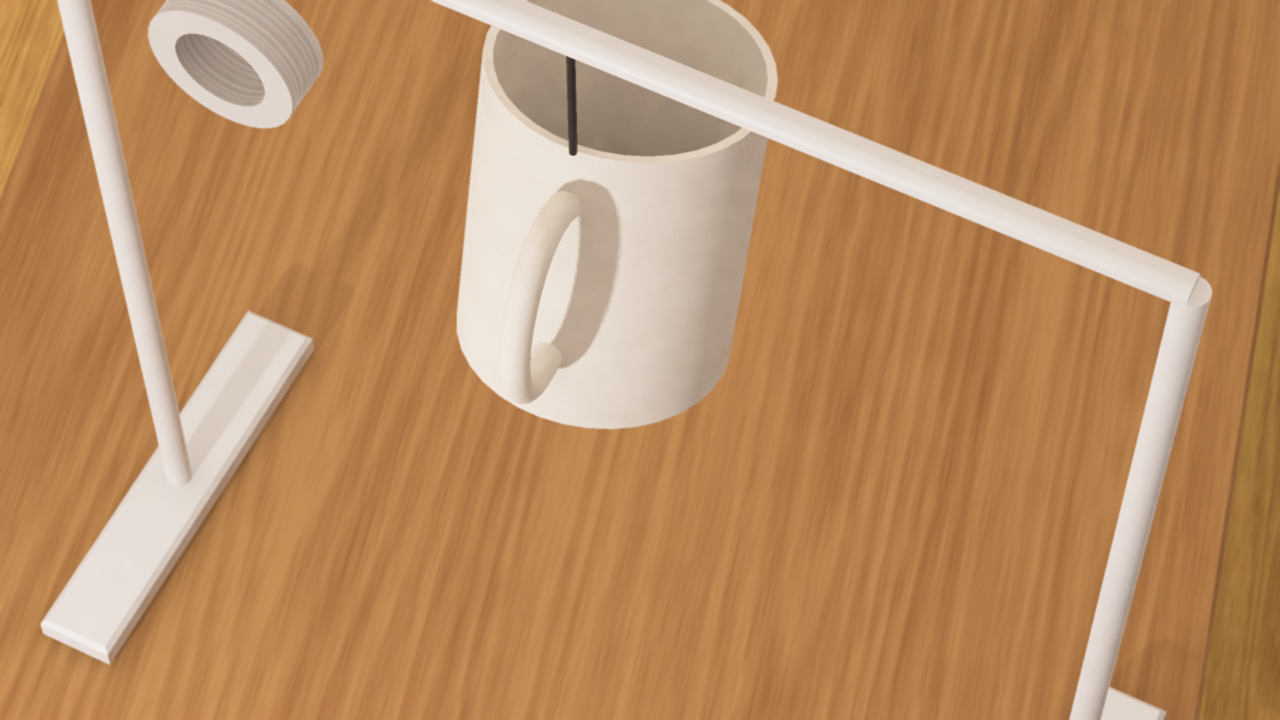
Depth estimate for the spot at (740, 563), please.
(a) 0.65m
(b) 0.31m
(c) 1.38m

(c)

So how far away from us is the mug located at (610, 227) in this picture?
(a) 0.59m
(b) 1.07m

(b)

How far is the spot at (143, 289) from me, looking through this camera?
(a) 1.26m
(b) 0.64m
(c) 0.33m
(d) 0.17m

(a)

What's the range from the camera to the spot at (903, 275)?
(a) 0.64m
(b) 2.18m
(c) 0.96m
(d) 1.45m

(d)

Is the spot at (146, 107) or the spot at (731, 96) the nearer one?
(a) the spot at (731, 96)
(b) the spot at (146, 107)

(a)

